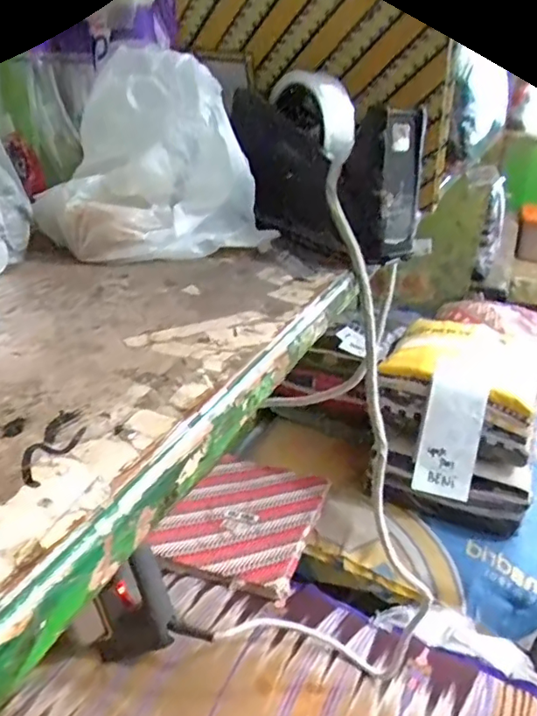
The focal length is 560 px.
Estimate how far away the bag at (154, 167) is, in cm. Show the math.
Edge pixels: (40, 230), (275, 232)
Physical size ≈ 16.2 cm
Size in the image = √((275 − 40)² + (232 − 230)²) = 235 px
Depth = focal length × physical size ÷ size in the image = 560 × 16.2 ÷ 235 = 38.6 cm
